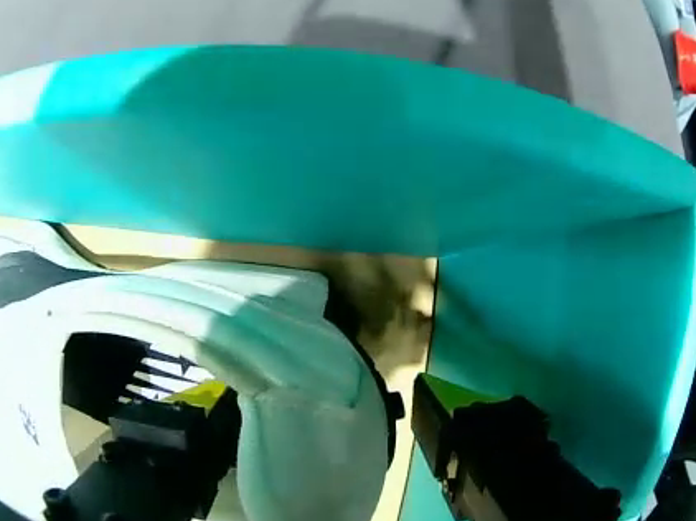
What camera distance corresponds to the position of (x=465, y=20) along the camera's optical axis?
175mm

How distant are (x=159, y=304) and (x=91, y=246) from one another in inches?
4.56

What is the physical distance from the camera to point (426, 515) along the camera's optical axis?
0.462ft

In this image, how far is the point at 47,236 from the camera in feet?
0.435

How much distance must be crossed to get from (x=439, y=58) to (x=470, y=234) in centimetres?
13.2

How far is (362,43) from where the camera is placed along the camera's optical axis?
0.168 metres

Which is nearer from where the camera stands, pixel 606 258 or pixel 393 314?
pixel 606 258

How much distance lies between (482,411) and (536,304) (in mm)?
35

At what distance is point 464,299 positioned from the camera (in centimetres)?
13.8

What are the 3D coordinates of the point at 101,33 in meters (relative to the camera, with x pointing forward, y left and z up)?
(0.147, 0.160, 0.146)

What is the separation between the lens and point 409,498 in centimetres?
16.5

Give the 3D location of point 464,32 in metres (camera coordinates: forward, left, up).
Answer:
(0.175, -0.073, 0.141)

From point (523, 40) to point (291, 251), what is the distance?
0.674 feet

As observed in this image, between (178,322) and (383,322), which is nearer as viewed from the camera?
(178,322)

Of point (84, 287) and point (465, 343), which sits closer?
point (84, 287)

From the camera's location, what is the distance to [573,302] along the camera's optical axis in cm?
7.4

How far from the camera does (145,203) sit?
85 millimetres

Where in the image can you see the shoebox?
[324, 168]
